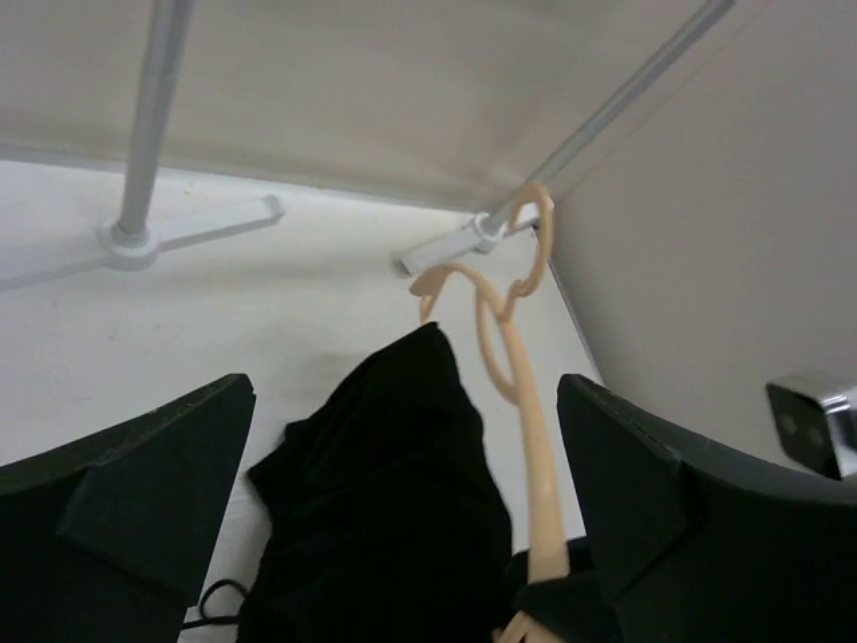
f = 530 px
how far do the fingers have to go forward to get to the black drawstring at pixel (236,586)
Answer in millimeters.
30 millimeters
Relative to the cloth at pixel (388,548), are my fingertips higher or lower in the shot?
higher
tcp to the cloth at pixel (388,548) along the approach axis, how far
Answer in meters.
0.032 meters
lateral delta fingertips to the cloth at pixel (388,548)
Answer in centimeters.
left by 2.5 centimeters
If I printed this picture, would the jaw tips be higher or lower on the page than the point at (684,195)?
lower
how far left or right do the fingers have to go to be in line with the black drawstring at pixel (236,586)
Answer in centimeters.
left by 16.4 centimeters
